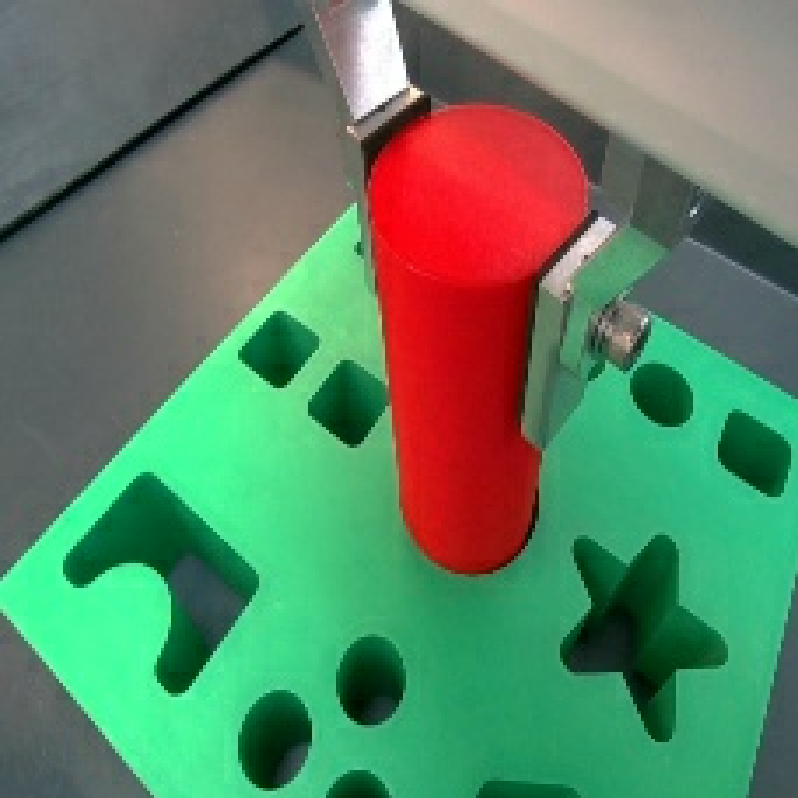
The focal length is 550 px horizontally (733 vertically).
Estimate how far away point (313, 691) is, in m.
0.171
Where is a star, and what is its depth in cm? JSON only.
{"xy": [635, 624], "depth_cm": 23.1}
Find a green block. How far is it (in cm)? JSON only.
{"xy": [677, 502], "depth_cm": 20.7}
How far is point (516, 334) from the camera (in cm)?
12.6
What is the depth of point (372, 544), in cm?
19.4
